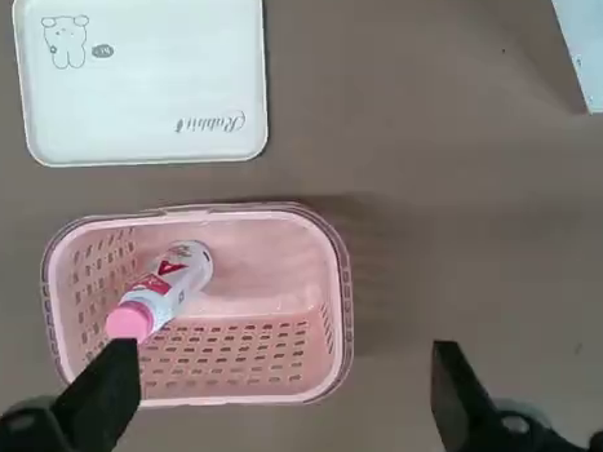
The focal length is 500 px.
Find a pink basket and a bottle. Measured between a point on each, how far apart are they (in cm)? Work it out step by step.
Pink basket: at (265, 336), depth: about 60.9 cm
Bottle: at (178, 274), depth: about 54.1 cm
Offset across the image: about 12.3 cm
Depth offset = 60.9 - 54.1 = 6.8 cm
Total distance = sqrt(offset across the image^2 + depth offset^2) = sqrt(12.3^2 + 6.8^2) = 14.1 cm
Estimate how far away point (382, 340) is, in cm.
65.6
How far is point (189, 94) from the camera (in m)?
0.62
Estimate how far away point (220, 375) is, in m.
0.54
